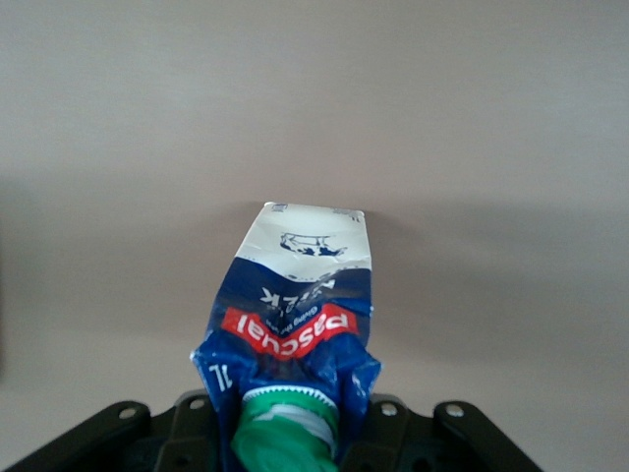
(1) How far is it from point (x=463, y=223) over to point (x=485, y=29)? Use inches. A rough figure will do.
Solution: Around 6 inches
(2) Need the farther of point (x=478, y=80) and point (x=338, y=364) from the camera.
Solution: Point (x=478, y=80)
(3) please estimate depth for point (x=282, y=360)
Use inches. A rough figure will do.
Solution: Around 5 inches
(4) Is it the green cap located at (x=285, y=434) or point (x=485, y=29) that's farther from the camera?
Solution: Point (x=485, y=29)
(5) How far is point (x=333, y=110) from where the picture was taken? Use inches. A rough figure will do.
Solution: Around 12 inches
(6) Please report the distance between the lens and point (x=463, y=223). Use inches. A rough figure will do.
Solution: Around 12 inches
